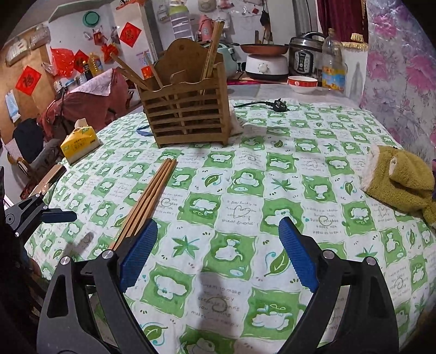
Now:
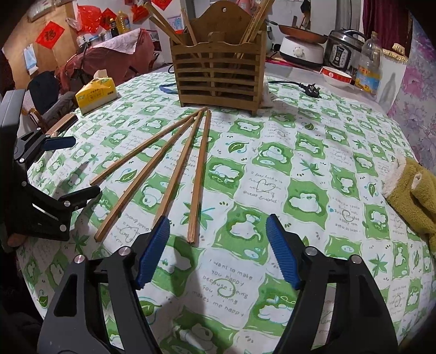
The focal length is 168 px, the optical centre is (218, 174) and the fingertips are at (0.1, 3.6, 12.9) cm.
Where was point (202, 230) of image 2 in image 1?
[191, 259]
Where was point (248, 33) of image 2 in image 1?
[205, 69]
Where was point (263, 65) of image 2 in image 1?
[225, 95]
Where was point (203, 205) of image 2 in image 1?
[188, 238]
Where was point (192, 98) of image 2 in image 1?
[167, 139]
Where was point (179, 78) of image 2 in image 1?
[152, 122]
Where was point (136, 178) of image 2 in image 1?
[128, 221]
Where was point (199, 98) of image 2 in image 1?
[173, 138]
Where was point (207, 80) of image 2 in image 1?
[177, 120]
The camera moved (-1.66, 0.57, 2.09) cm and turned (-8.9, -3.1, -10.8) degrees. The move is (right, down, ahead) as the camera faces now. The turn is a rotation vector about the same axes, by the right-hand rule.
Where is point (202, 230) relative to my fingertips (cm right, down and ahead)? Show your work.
In image 1: (191, 259)
Lens distortion: too large to triangulate
Estimated depth ≈ 13.0 cm
Right of the camera ≈ -1.3 cm
Down from the camera ≈ 4.6 cm
Offset = (right, down, depth) - fingertips = (-1.3, 4.6, 13.0) - (0.1, 3.6, 12.9) = (-1.4, 1.0, 0.1) cm
Between the fingers? yes
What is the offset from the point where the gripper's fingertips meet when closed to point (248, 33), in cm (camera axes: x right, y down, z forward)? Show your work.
In image 1: (205, 69)
Lens distortion: too large to triangulate
Estimated depth ≈ 16.9 cm
Right of the camera ≈ 4.1 cm
Down from the camera ≈ -19.4 cm
Offset = (right, down, depth) - fingertips = (4.1, -19.4, 16.9) - (0.1, 3.6, 12.9) = (4.0, -23.0, 4.0) cm
Between the fingers? no
